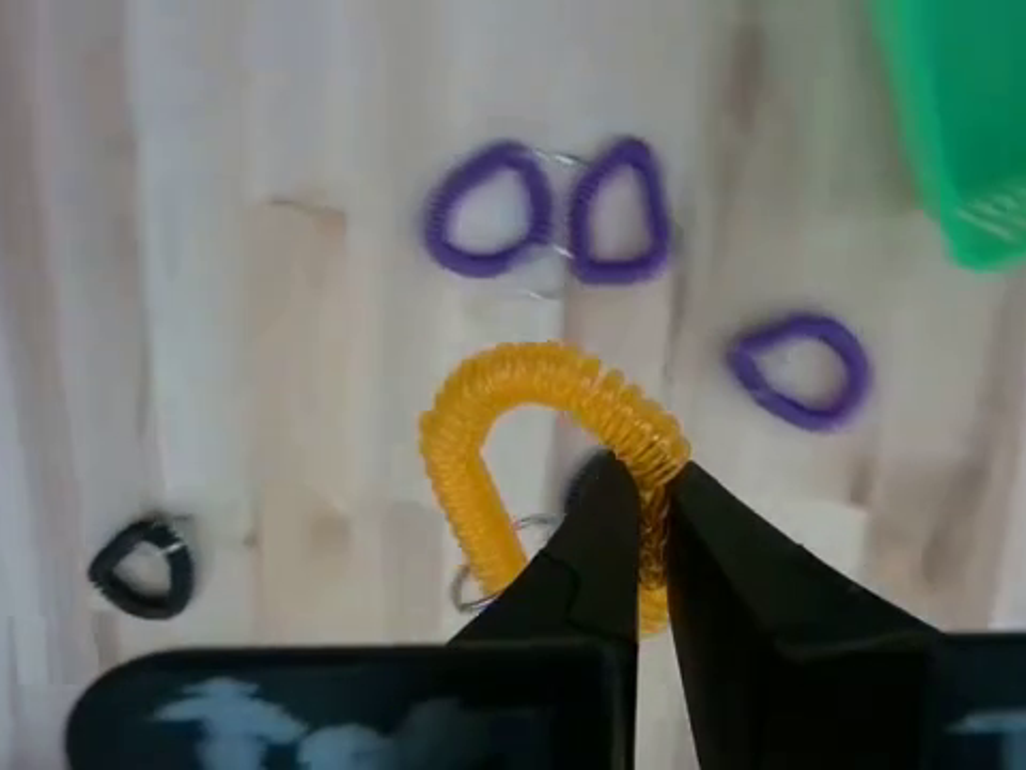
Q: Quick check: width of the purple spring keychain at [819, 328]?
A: ~5.0 cm.
